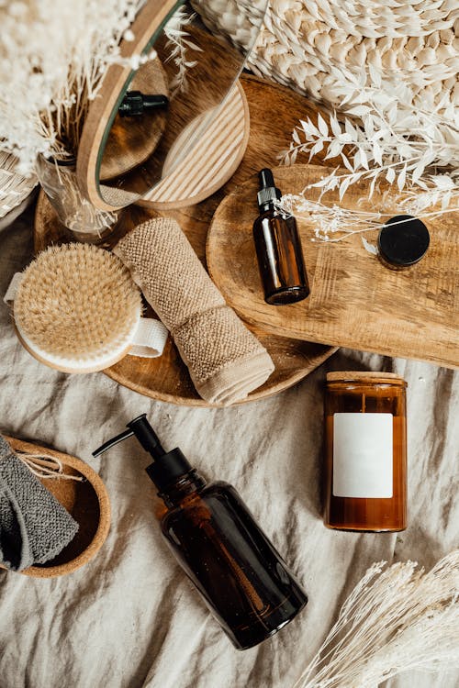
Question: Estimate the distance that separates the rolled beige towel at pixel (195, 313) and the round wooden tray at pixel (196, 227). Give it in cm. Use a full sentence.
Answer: The Euclidean distance from the rolled beige towel at pixel (195, 313) to the round wooden tray at pixel (196, 227) measures 11.5 cm.

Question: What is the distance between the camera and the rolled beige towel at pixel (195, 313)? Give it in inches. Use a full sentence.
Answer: From where the picture was taken, the rolled beige towel at pixel (195, 313) is about 35.2 in away.

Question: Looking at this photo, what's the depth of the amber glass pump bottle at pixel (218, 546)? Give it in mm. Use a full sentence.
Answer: The distance between the lens and the amber glass pump bottle at pixel (218, 546) is 919 mm.

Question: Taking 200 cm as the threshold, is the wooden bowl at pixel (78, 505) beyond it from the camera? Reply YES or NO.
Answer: NO.

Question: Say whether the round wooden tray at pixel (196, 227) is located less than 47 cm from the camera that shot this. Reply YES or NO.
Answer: NO.

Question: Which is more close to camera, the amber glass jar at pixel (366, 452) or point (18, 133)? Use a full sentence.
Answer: Of the amber glass jar at pixel (366, 452) and point (18, 133), the lower depth value goes to point (18, 133).

